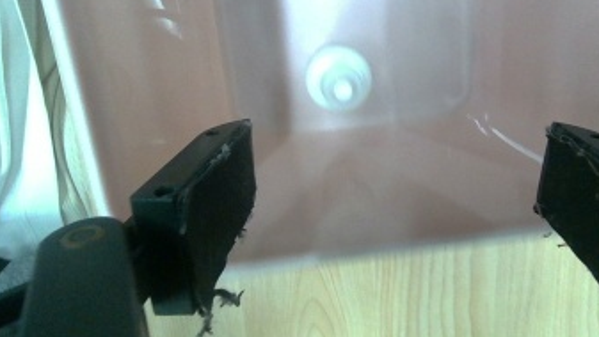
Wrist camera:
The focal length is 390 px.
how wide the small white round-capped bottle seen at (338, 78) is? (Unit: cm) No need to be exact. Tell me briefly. That'd be about 4cm.
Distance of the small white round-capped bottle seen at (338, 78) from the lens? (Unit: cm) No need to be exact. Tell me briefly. Looks like 23cm.
